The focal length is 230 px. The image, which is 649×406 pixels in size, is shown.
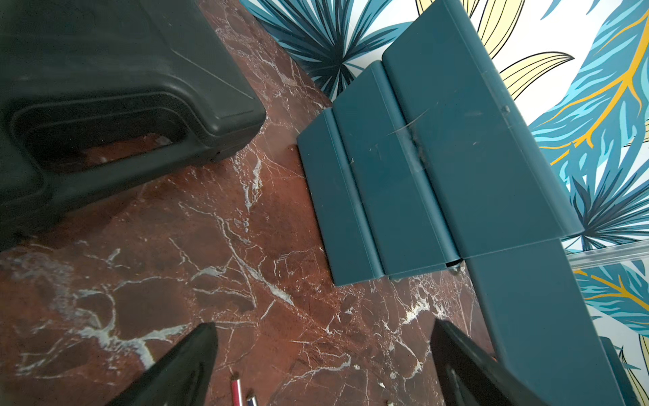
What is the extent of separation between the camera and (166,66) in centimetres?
16.5

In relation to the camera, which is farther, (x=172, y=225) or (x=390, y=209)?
(x=390, y=209)

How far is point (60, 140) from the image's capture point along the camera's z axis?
0.141 meters

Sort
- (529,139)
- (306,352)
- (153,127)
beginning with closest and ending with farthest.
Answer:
(529,139) → (153,127) → (306,352)

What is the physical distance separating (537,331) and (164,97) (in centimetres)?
31.0

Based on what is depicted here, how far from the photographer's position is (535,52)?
383 millimetres

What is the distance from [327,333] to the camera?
0.848ft

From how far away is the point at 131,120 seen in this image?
0.546ft

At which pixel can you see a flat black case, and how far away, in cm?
(104, 88), 13.6 cm

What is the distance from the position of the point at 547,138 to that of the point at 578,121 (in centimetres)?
5.0

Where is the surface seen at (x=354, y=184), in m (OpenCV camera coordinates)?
(0.034, -0.019, 0.262)

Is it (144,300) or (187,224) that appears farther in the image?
(187,224)

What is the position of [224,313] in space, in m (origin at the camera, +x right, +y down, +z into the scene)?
(-0.085, 0.089, 0.194)

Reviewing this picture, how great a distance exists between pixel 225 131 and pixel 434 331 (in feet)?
0.623

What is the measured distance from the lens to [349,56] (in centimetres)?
43.3

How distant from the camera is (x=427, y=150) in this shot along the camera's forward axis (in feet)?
0.672

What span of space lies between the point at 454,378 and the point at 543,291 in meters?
0.130

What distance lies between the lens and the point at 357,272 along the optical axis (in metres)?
0.256
